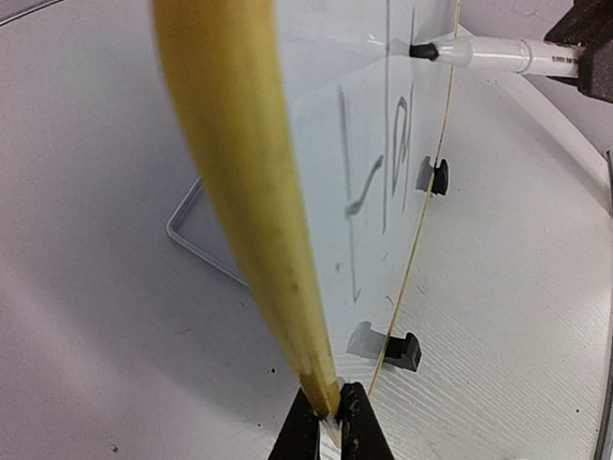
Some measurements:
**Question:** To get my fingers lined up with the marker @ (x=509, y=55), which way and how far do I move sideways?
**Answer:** Right 4.3 cm

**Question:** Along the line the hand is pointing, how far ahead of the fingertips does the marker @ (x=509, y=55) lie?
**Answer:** Roughly 2.5 cm

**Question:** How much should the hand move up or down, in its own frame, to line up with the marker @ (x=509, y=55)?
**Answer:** Up 8.8 cm

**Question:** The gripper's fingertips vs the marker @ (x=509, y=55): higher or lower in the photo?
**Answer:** Lower

